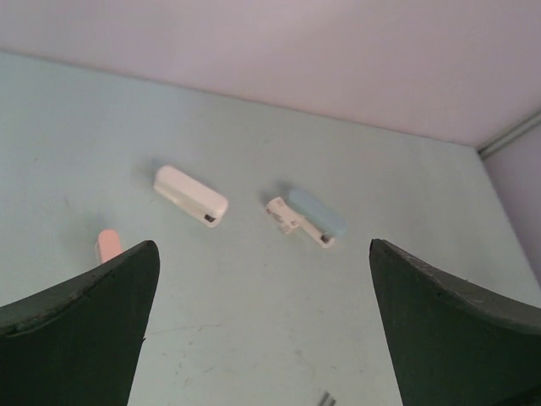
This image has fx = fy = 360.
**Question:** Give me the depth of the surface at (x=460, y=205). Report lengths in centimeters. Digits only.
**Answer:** 78.3

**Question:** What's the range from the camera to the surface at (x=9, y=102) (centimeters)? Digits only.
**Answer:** 47.6

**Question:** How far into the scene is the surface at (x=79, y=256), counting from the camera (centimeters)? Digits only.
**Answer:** 42.5

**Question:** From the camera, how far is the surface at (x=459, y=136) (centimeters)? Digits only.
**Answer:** 87.9

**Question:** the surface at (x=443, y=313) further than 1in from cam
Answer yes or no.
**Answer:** Yes

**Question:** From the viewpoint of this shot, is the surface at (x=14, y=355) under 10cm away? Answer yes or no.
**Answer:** Yes

